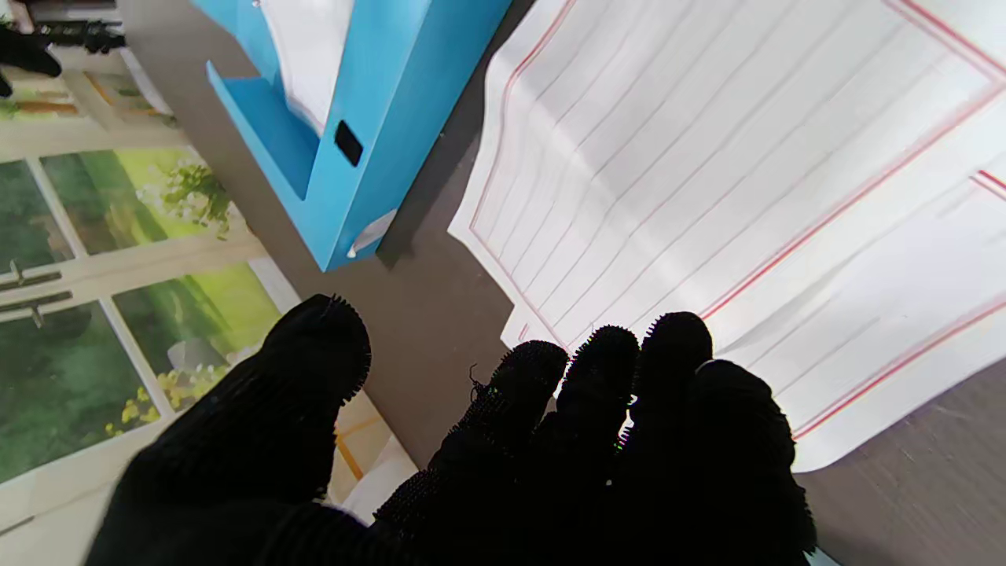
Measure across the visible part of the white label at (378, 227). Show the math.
Actual span ≈ 6.0 cm
Edges: (349, 257), (397, 209)
Span in pixels = √((397 - 349)² + (257 - 209)²) = 68 px
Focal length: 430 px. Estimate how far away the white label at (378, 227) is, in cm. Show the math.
Distance = focal length × actual span / span in pixels = 430 × 6.0 / 68 = 37.9 cm
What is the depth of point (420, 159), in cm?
32.2
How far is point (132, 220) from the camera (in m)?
0.61
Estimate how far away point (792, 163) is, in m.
0.17
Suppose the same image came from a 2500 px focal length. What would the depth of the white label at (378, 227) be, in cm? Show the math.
Distance = focal length × actual span / span in pixels = 2500 × 6.0 / 68 = 220.6 cm
